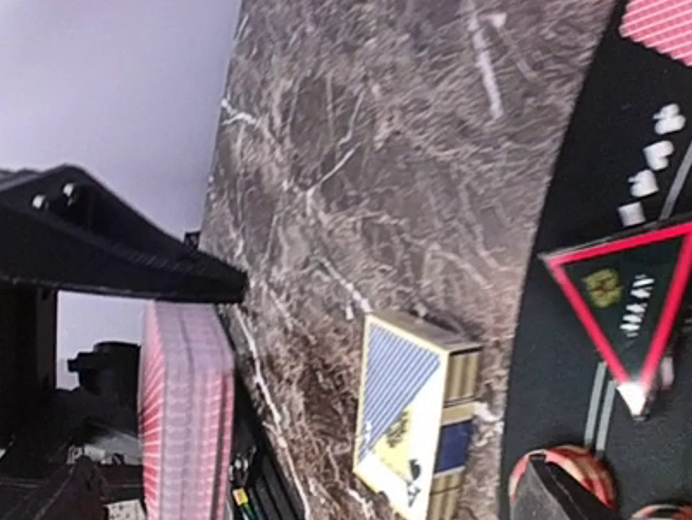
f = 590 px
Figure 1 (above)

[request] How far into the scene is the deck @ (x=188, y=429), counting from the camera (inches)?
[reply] 5.0 inches
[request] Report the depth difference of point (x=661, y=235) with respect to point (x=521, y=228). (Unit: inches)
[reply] -2.7 inches
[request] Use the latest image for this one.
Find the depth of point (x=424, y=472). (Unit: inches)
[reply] 9.9 inches
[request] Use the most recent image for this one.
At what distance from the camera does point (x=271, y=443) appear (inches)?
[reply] 18.4 inches
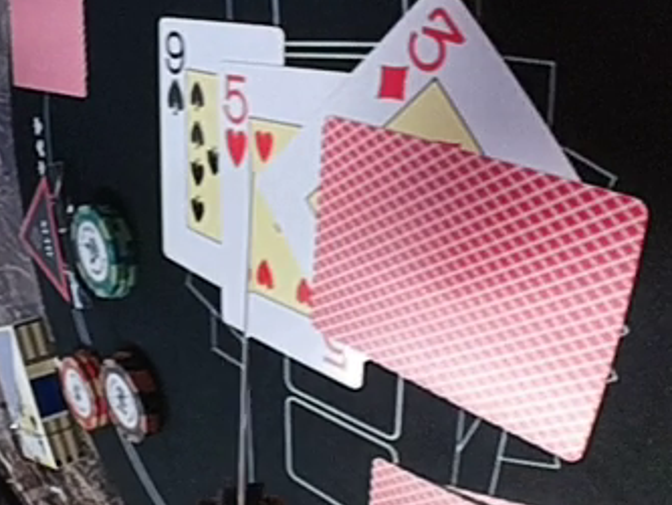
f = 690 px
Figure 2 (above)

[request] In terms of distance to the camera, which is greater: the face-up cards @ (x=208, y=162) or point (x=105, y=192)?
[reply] point (x=105, y=192)
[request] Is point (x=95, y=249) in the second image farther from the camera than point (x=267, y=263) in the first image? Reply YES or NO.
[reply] NO
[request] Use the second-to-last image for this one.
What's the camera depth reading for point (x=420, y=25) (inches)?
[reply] 10.8 inches
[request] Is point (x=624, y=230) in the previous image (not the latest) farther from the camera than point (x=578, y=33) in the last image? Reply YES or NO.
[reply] YES
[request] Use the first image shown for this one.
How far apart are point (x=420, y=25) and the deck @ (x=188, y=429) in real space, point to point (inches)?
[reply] 8.8 inches
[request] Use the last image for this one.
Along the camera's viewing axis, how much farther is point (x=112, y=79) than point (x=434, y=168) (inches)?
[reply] 3.7 inches
